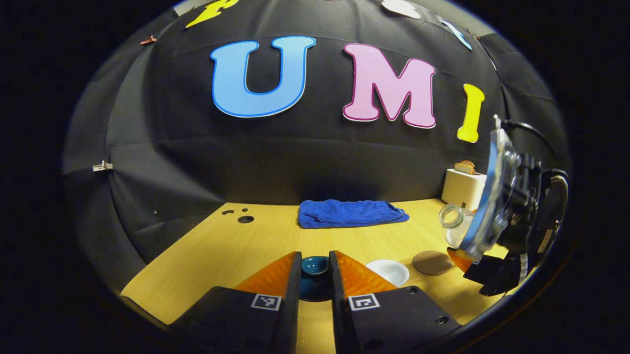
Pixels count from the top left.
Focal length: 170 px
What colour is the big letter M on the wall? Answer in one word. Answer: Pink
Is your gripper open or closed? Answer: My gripper is open, with a gap between its two fingers.
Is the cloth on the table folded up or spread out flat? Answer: Folded up
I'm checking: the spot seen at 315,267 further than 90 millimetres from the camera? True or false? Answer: True.
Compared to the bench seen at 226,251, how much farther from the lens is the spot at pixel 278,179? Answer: Approx. 254 millimetres.
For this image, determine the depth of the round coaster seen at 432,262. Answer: Approx. 263 millimetres.
